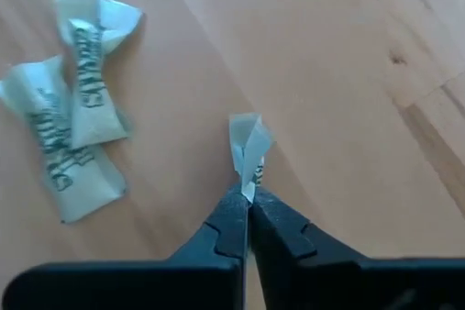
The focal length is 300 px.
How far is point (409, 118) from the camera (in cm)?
10.8
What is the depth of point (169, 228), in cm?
11.6
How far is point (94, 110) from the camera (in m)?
0.109
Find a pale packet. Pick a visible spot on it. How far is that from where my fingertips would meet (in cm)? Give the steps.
Where the fingertips would meet: at (251, 196), depth ~ 10.9 cm
Pale packet: at (83, 177), depth ~ 11.3 cm
Ahead = object depth - fingertip depth = 11.3 - 10.9 = 0.4 cm
Right of the fingertips ~ -6.4 cm
Down from the fingertips ~ -0.7 cm
Distance = sqrt(ahead**2 + right**2 + down**2) = sqrt(0.4**2 + (-6.4)**2 + (-0.7)**2) = 6.5 cm
